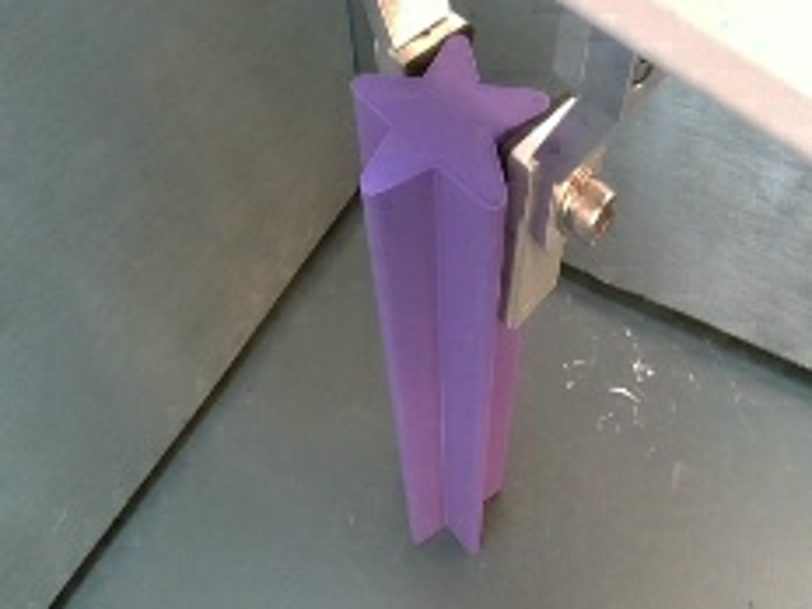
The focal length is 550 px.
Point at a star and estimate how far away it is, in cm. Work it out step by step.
Pixel: (446, 120)
Endpoints: (444, 176), (456, 36)
Apparent size = √((456 − 444)² + (176 − 36)²) = 141 px
True size ≈ 3.3 cm
Distance = focal length × true size / apparent size = 550 × 3.3 / 141 = 12.9 cm
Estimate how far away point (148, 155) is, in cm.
25.6
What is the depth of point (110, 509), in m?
0.23
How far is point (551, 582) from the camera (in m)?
0.22
